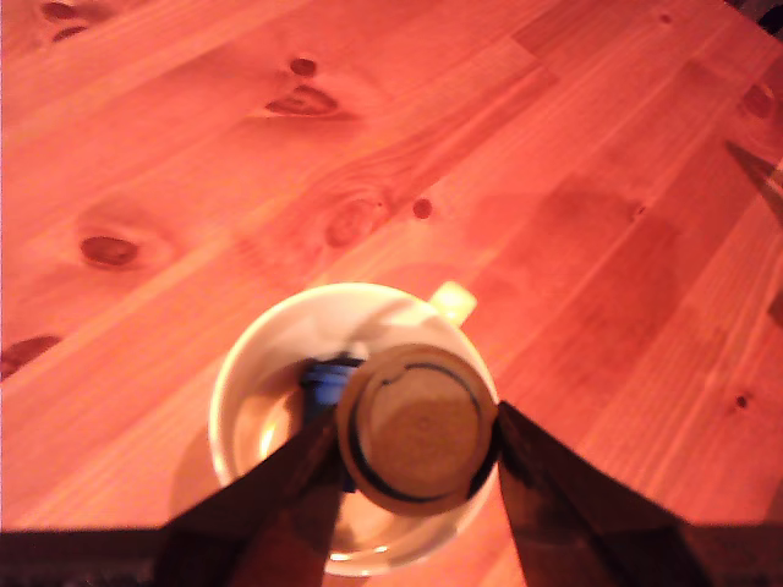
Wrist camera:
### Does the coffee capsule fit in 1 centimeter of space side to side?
no

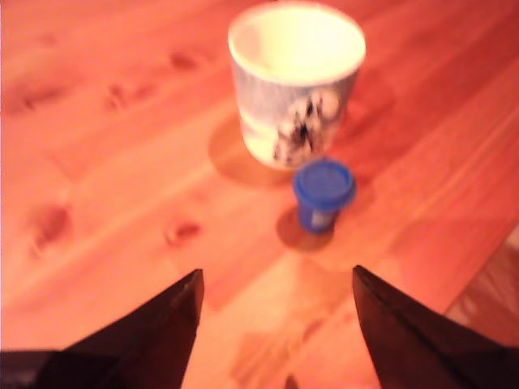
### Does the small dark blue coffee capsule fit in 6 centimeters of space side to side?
yes

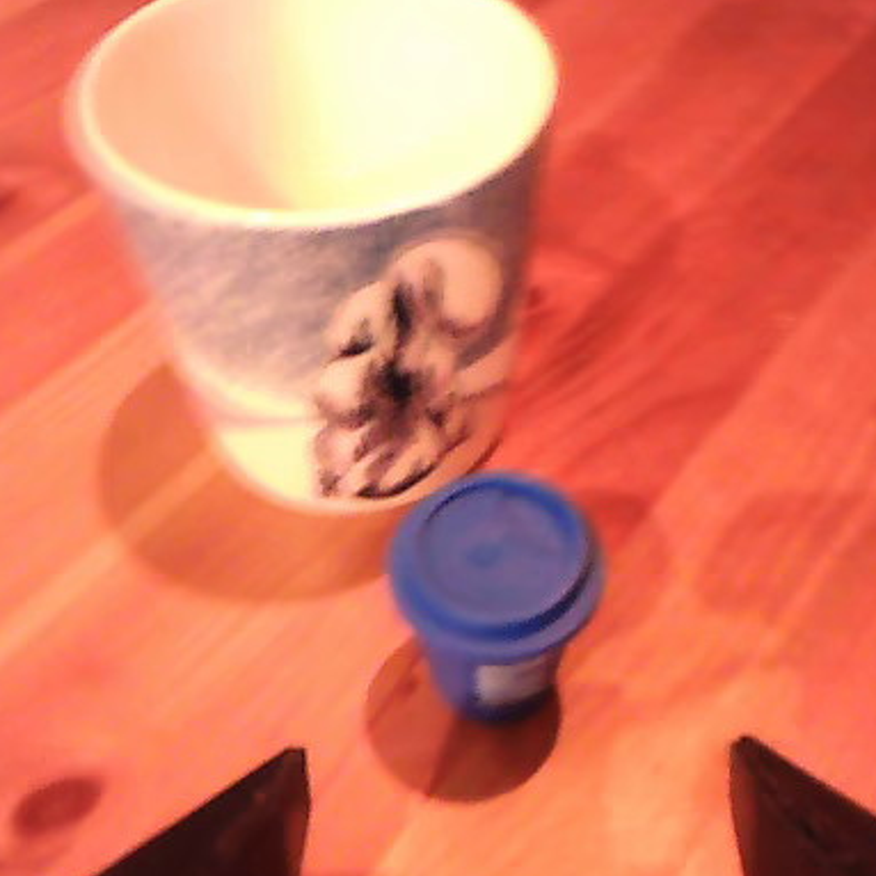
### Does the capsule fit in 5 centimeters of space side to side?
yes

